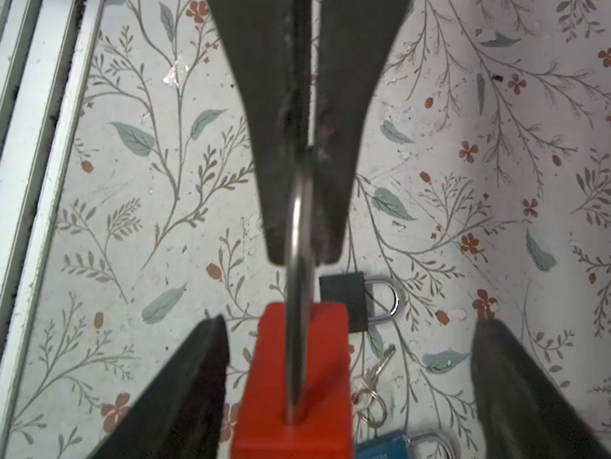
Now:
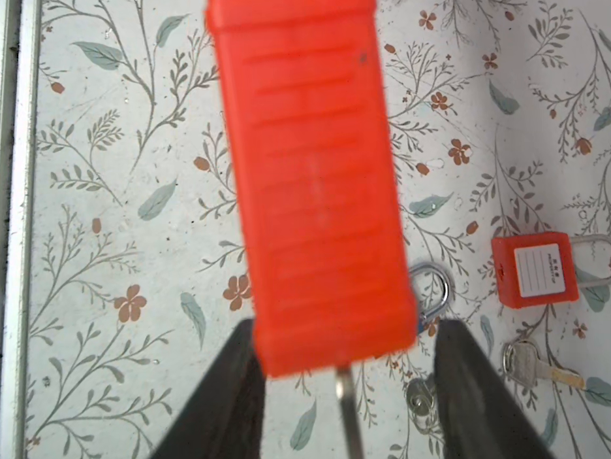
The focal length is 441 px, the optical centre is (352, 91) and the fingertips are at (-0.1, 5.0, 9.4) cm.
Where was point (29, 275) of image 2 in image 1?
[24, 362]
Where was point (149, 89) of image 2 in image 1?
[175, 182]
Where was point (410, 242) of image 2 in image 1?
[418, 400]
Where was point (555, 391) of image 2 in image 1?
out of view
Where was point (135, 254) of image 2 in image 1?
[131, 358]
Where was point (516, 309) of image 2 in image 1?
out of view
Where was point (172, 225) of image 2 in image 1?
[174, 333]
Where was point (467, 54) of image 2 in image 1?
[506, 196]
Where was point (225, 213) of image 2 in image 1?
[229, 330]
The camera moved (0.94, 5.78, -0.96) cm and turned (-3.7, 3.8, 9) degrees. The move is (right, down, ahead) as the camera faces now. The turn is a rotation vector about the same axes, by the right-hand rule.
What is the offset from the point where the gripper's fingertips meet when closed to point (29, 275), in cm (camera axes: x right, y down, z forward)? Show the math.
Same point in image 1: (24, 362)
Lens distortion: small
Without the rotation = (24, 362) rotated by (3.7, -3.8, -9) degrees = (37, 386)
Shift in y = 386 − 275 = 111 px
Pixels from centre = 386 − 91 = 295 px
Depth = (focal length × move down − pixels from centre × move ahead) ÷ shift = (441 × 5.78 − 295 × (-0.96)) ÷ 111 = (2548.98 − (-283.2)) ÷ 111 = 2832.18 ÷ 111 = 25.5 cm
Right of the camera ≈ -18.7 cm
Down from the camera ≈ 10.0 cm
Offset = (right, down, depth) − fingertips = (-18.7, 10.0, 25.5) − (-0.1, 5.0, 9.4) = (-18.6, 5.0, 16.1) cm
Between the fingers? no
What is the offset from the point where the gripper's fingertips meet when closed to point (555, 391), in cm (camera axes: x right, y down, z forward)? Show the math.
Same point in image 1: out of view, so can't triangulate
Depth ≈ 28.2 cm
Right of the camera ≈ 13.0 cm
Down from the camera ≈ 18.1 cm
Offset = (right, down, depth) − fingertips = (13.0, 18.1, 28.2) − (-0.1, 5.0, 9.4) = (13.1, 13.1, 18.8) cm
Between the fingers? no
